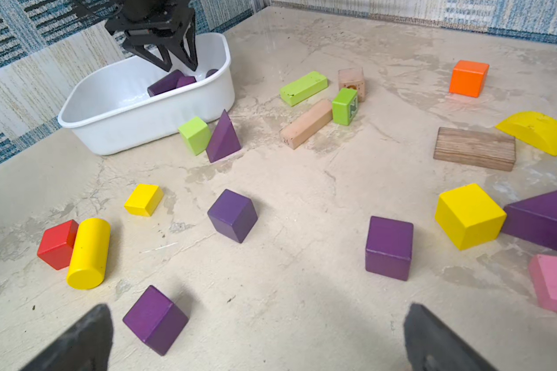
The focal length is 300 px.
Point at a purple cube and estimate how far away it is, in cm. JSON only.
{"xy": [156, 321], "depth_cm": 21.2}
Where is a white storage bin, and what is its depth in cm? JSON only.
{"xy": [110, 121], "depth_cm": 37.9}
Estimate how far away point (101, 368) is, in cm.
9.0
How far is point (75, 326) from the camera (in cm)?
8.6
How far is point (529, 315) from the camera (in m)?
0.188
